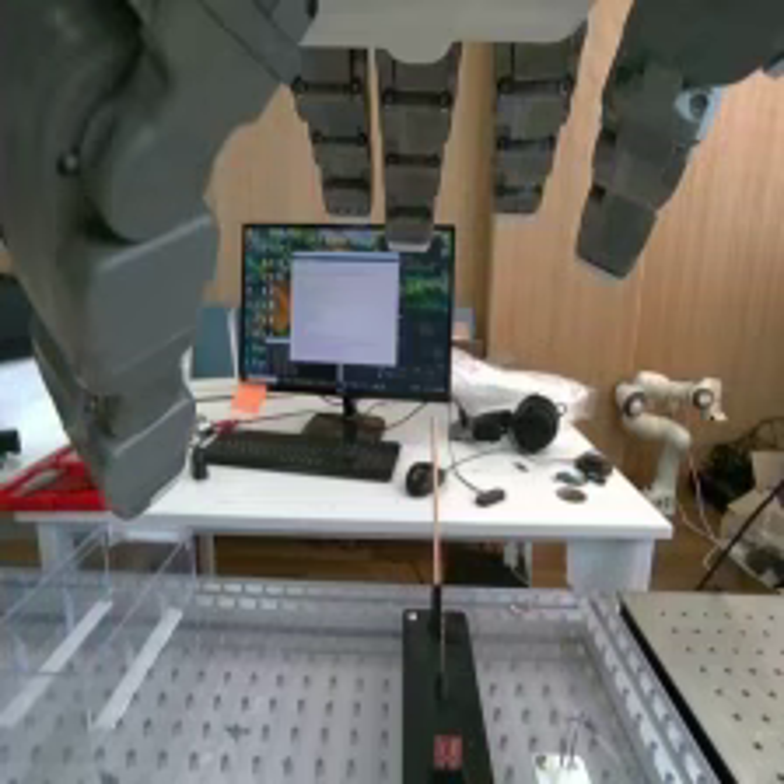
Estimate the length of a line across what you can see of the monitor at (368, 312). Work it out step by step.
Real size: about 52.8 cm
Edge pixels: (244, 308), (450, 315)
Apparent size = sqrt((450 - 244)^2 + (315 - 308)^2) = 206 px
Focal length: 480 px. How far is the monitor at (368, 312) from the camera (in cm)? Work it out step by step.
Depth = focal length * real size / apparent size = 480 * 52.8 / 206 = 123.0 cm
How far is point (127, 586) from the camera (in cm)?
53.8
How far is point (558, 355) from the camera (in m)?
2.759
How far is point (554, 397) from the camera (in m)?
1.259
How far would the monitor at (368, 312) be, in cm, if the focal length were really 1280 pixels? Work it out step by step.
Depth = focal length * real size / apparent size = 1280 * 52.8 / 206 = 328.1 cm
